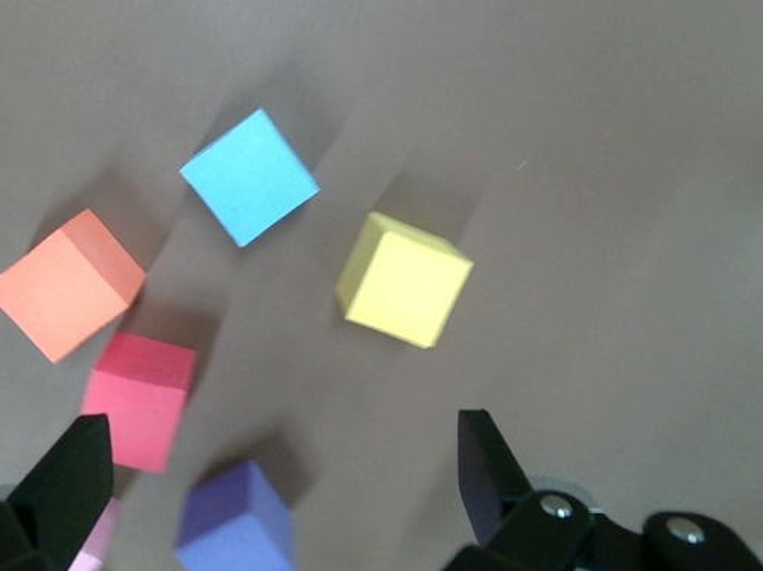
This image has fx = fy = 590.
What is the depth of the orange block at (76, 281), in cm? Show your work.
True span ~ 7.7 cm
Edges: (20, 326), (120, 247)
Span in the image = sqrt((120 - 20)**2 + (326 - 247)**2) = 127 px
Distance from the camera = focal length * true span / span in the image = 590 * 7.7 / 127 = 35.8 cm
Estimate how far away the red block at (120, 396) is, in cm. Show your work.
True span ~ 6.0 cm
Edges: (87, 387), (180, 414)
Span in the image = sqrt((180 - 87)**2 + (414 - 387)**2) = 97 px
Distance from the camera = focal length * true span / span in the image = 590 * 6.0 / 97 = 36.5 cm
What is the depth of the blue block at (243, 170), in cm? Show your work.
True span ~ 5.8 cm
Edges: (220, 138), (278, 218)
Span in the image = sqrt((278 - 220)**2 + (218 - 138)**2) = 99 px
Distance from the camera = focal length * true span / span in the image = 590 * 5.8 / 99 = 34.6 cm
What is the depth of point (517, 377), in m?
0.460
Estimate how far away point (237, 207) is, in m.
0.347
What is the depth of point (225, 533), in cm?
38.8
